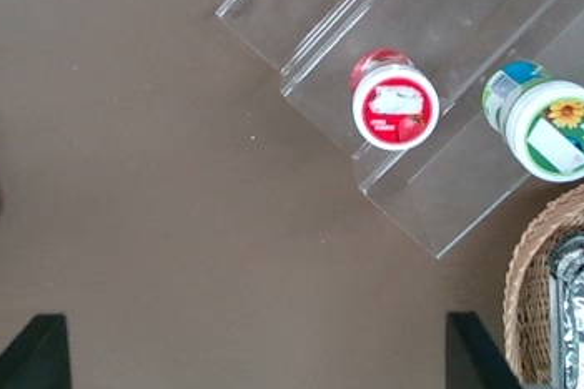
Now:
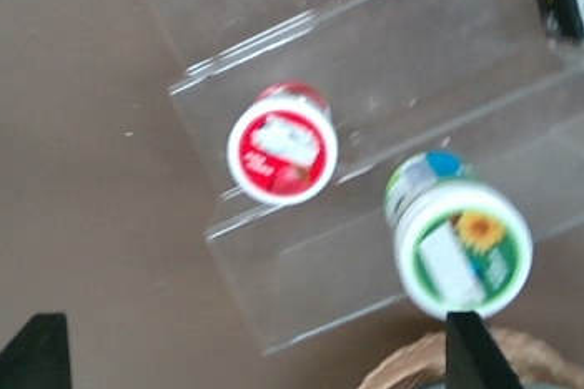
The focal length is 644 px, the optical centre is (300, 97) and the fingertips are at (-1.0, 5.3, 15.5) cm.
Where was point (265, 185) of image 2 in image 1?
[393, 138]
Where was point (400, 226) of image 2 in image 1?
[508, 131]
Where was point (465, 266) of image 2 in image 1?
[566, 142]
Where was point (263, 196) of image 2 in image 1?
[394, 147]
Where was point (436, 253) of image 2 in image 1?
[542, 140]
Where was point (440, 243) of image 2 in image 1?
[542, 133]
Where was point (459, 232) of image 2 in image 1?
[553, 120]
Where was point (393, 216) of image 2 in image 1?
[498, 125]
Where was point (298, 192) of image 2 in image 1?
[419, 133]
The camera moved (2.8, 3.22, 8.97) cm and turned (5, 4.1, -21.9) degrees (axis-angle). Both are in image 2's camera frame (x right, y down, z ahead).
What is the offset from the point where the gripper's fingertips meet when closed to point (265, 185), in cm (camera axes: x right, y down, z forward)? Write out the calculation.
Same point in image 1: (393, 138)
Lens distortion: small
Without the rotation = (393, 138) rotated by (-5, -4.1, 21.9) degrees = (316, 216)
Disparity in x = 316 - 265 = 51 px
Pixels from centre = 316 - 300 = 16 px
Depth = (focal length * move right - pixels from centre * move ahead) / disparity = (644 * 2.8 - 16 * 8.97) / 51 = (1803.2 - 143.52) / 51 = 1659.68 / 51 = 32.5 cm
Right of the camera = (x - centre x) * depth / focal length = (265 - 300) * 32.5 / 644 = -1.8 cm
Down from the camera = (y - centre y) * depth / focal length = (185 - 97) * 32.5 / 644 = 4.4 cm
Offset = (right, down, depth) - fingertips = (-1.8, 4.4, 32.5) - (-1.0, 5.3, 15.5) = (-0.8, -0.9, 17.0) cm
Between the fingers? no
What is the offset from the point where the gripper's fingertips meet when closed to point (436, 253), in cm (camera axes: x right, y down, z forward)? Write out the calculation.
Same point in image 1: (542, 140)
Lens distortion: small
Without the rotation = (542, 140) rotated by (-5, -4.1, 21.9) degrees = (452, 272)
Disparity in y = 272 - 253 = 19 px
Pixels from centre = 272 - 97 = 175 px
Depth = (focal length * move down - pixels from centre * move ahead) / disparity = (644 * 3.22 - 175 * 8.97) / 19 = (2073.68 - 1569.75) / 19 = 503.93 / 19 = 26.5 cm
Right of the camera = (x - centre x) * depth / focal length = (436 - 300) * 26.5 / 644 = 5.6 cm
Down from the camera = (y - centre y) * depth / focal length = (253 - 97) * 26.5 / 644 = 6.4 cm
Offset = (right, down, depth) - fingertips = (5.6, 6.4, 26.5) - (-1.0, 5.3, 15.5) = (6.6, 1.1, 11.0) cm
Between the fingers? no
